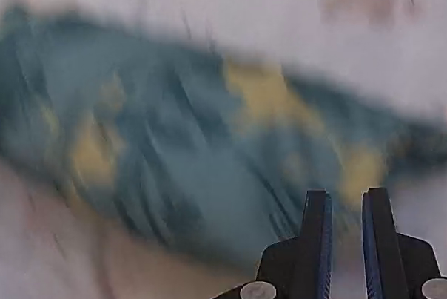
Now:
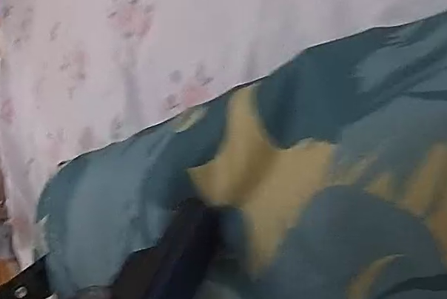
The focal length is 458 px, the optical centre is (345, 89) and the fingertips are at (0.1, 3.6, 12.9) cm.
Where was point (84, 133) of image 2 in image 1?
[71, 3]
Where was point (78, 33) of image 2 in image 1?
out of view
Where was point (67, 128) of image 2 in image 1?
out of view
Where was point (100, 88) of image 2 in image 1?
out of view
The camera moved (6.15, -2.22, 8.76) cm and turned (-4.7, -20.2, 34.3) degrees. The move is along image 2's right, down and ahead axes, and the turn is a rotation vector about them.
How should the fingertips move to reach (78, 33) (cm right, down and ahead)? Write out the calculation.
In image 1: out of view, so can't triangulate
Depth by eye ≈ 28.8 cm
Right of the camera ≈ -19.3 cm
Down from the camera ≈ -4.0 cm
Offset = (right, down, depth) - fingertips = (-19.3, -4.0, 28.8) - (0.1, 3.6, 12.9) = (-19.4, -7.6, 15.9) cm
Between the fingers? no
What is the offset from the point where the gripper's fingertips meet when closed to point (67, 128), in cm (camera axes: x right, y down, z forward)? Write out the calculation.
In image 1: out of view, so can't triangulate
Depth by eye ≈ 28.5 cm
Right of the camera ≈ -20.0 cm
Down from the camera ≈ 2.8 cm
Offset = (right, down, depth) - fingertips = (-20.0, 2.8, 28.5) - (0.1, 3.6, 12.9) = (-20.1, -0.8, 15.6) cm
Between the fingers? no
